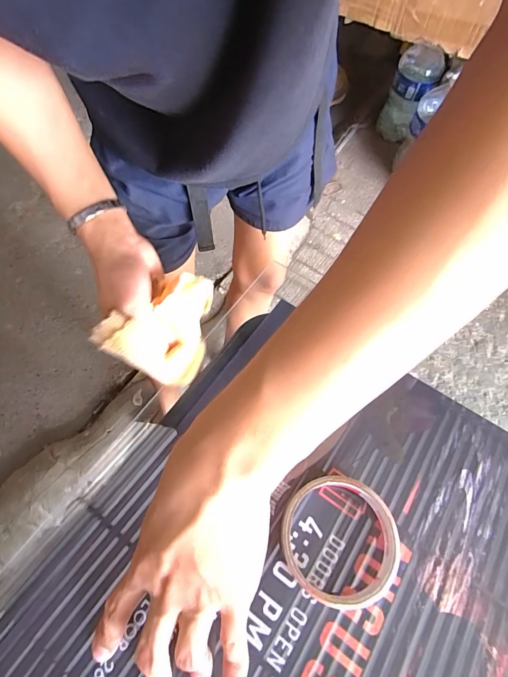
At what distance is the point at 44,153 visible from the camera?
0.32 metres

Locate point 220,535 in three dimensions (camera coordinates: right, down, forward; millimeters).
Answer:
(-18, 107, 197)

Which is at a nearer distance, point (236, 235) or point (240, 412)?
point (240, 412)

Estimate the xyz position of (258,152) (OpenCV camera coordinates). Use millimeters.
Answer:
(5, -182, 356)

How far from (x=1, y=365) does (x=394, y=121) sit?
173.1cm

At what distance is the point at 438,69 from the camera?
4.559 ft

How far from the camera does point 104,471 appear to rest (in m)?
0.96

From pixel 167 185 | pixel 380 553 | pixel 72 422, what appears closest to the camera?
pixel 380 553

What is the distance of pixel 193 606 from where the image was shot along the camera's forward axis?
20.8cm

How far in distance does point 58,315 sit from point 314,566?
1.17m

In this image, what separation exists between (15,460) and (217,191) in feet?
3.14

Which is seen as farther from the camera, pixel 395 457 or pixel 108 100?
pixel 108 100

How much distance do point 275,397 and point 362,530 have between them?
0.19 meters

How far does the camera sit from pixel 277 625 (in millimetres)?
260

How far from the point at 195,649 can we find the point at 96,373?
3.337ft

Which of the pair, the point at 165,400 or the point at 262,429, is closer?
the point at 262,429

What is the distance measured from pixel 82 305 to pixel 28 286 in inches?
7.85

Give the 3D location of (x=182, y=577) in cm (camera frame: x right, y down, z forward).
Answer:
(-4.1, 13.5, 20.5)

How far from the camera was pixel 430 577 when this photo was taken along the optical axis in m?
0.28

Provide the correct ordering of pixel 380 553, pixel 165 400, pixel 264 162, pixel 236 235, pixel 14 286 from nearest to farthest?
pixel 380 553 → pixel 264 162 → pixel 236 235 → pixel 165 400 → pixel 14 286

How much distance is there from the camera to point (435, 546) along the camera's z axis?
286mm

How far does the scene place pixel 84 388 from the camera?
1100 millimetres

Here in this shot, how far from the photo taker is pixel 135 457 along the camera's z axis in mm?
970
